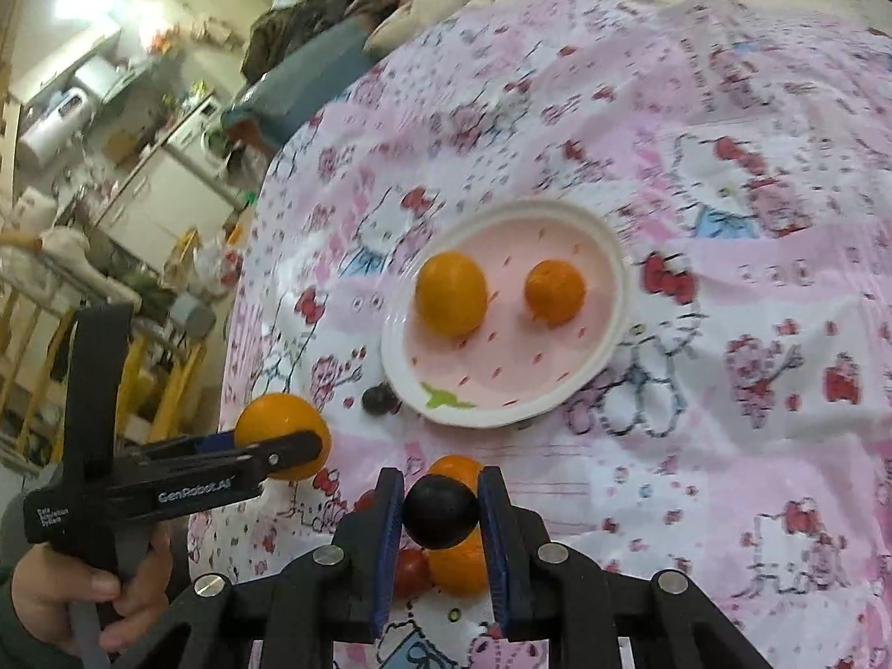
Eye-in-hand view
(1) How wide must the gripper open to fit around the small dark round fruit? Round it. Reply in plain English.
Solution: Just about 2cm.
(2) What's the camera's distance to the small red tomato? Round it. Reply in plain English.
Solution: Maybe 23cm.
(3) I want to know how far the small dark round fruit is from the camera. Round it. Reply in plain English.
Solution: 11cm, roughly.
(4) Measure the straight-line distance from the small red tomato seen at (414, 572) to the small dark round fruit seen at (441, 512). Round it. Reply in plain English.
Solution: 14cm
